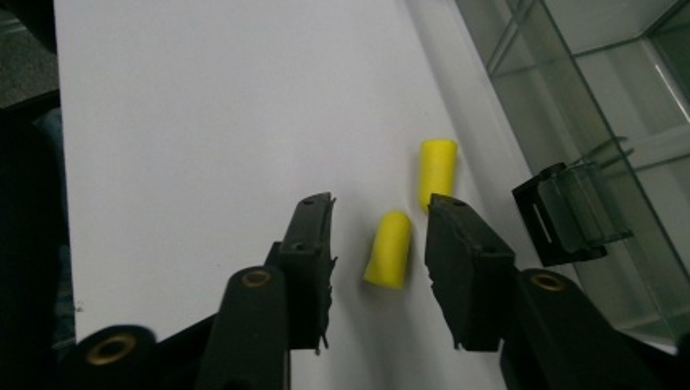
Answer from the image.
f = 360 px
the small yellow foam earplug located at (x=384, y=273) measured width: 1.1 cm.
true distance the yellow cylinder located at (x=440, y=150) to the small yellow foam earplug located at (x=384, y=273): 4.4 cm.
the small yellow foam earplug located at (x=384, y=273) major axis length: 2.4 cm.
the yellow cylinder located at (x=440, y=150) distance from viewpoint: 11.7 cm.
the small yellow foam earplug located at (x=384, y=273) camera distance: 10.7 cm.
